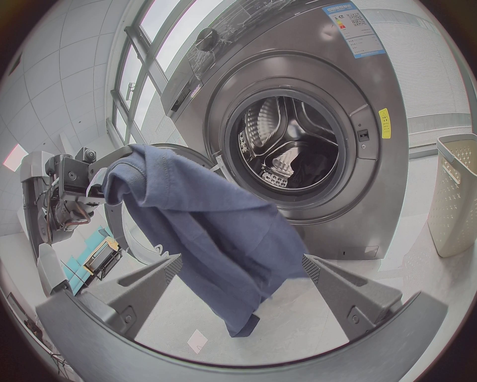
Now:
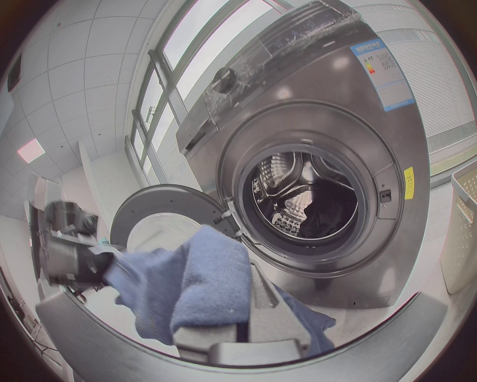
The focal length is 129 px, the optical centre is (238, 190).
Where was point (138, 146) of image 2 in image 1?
[121, 127]
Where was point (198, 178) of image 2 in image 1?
[185, 137]
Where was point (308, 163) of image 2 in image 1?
[294, 120]
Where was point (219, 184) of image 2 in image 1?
[206, 140]
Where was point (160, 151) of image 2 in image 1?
[144, 128]
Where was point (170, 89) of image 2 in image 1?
[150, 62]
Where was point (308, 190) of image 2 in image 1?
[294, 147]
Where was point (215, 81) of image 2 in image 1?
[198, 41]
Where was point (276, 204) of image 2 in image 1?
[264, 164]
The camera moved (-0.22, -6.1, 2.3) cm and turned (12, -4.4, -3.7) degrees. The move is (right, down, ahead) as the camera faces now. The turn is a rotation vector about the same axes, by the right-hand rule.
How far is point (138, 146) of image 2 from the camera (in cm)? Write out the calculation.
Match in image 1: (121, 127)
Lens distortion: too large to triangulate
Depth ≈ 274.5 cm
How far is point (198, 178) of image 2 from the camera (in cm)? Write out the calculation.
Match in image 1: (185, 137)
Lens distortion: too large to triangulate
Depth ≈ 44.1 cm
